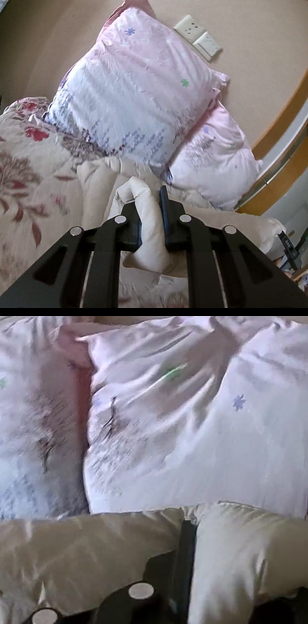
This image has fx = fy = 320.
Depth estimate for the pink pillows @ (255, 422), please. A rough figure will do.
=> 36 cm
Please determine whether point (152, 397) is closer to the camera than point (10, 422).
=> Yes
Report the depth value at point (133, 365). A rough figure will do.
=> 41 cm
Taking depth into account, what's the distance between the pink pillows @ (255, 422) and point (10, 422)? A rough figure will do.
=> 38 cm
